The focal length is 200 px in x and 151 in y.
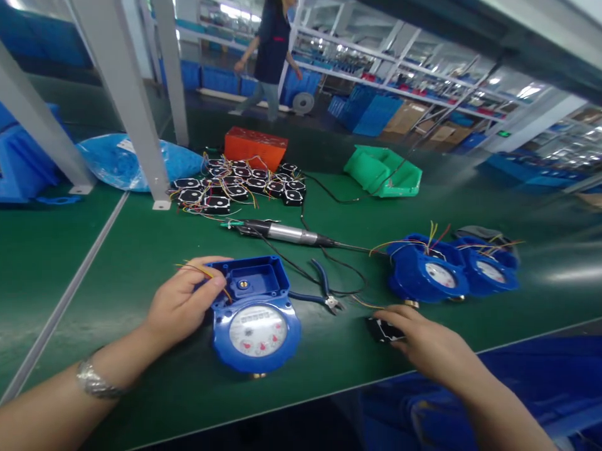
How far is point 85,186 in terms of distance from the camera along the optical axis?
1.168 feet

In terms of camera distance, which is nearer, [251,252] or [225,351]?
[225,351]

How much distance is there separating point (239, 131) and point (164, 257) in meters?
0.475

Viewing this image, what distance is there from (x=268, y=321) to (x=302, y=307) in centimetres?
12.2

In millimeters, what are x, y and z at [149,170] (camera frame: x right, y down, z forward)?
(-261, -126, 317)

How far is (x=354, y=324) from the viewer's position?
1.057ft

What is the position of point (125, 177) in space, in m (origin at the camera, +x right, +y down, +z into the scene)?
(-0.347, -0.126, 0.361)

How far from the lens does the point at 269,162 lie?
56.3 centimetres

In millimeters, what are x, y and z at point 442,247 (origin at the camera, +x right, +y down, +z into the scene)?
(275, 58, 419)

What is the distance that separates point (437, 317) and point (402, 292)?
10.4 centimetres

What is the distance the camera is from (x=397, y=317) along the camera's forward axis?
0.284m

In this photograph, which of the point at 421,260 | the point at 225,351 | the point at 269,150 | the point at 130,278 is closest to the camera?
the point at 225,351

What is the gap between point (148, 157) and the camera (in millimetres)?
293

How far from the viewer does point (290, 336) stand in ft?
0.636

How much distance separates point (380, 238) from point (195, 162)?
50.9 centimetres

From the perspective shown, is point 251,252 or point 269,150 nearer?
point 251,252

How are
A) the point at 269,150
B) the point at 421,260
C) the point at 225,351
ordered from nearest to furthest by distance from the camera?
the point at 225,351 → the point at 421,260 → the point at 269,150

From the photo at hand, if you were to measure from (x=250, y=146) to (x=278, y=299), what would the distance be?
1.663ft

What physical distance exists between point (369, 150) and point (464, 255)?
1.663 ft

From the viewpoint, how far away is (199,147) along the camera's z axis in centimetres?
440.7

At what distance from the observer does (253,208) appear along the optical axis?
451 mm

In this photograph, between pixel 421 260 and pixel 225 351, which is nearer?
pixel 225 351

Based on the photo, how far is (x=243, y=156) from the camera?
0.550 metres
